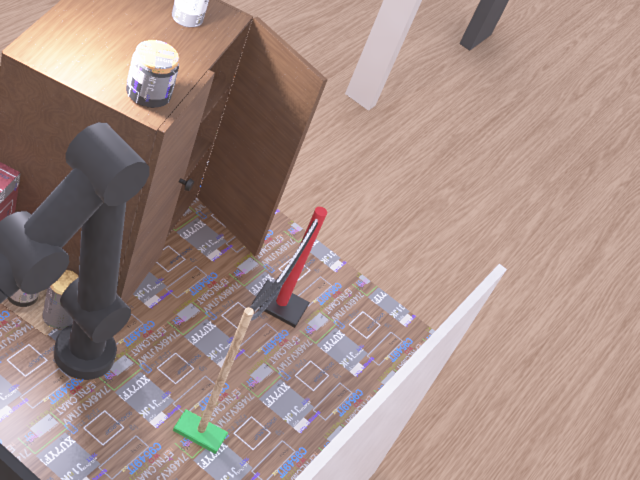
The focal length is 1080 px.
distance from the surface at (x=561, y=284) to the jar at (x=153, y=74) - 2.18m
distance from the surface at (x=57, y=175) to the surface at (x=353, y=85) - 2.09m
distance from the surface at (x=338, y=240) to the surface at (x=404, y=459) - 0.81m
distance from the surface at (x=199, y=427) to the surface at (x=211, y=198) - 0.63m
